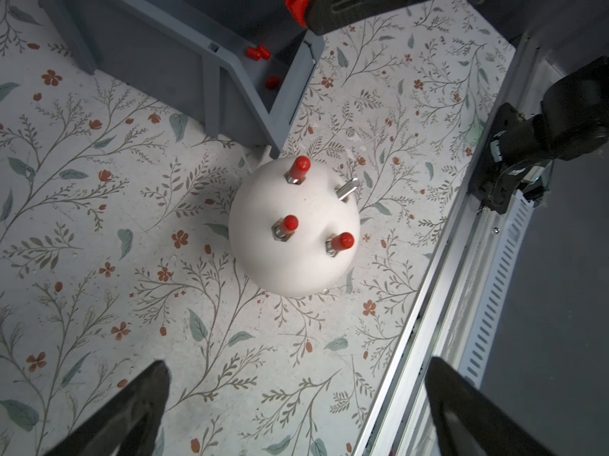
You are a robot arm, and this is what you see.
> depth from camera for the spot at <156, 313>
Report lengths in millimeters. Digits only.
241
> Estimate the distance from the camera to the spot at <135, 406>. Report lengths in millimeters. Digits only.
74
> Looking at this photo, what's the depth of the spot at <376, 48>, in millimeters? Digits only.
410
> distance camera the spot at <45, 170>
Report lengths in millimeters. Digits only.
234
> Who is nearer to the camera, the spot at <188, 390> or the spot at <440, 173>?
spot at <188, 390>
> How far is it from the spot at <376, 48> over to the spot at <188, 390>, in millimeters? Digits only.
498
> i need the depth for the spot at <94, 410>
Report lengths in millimeters. Digits only.
212
> Please give distance of the spot at <94, 410> from the spot at <135, 406>. Report lengths in millimeters. Digits only.
213
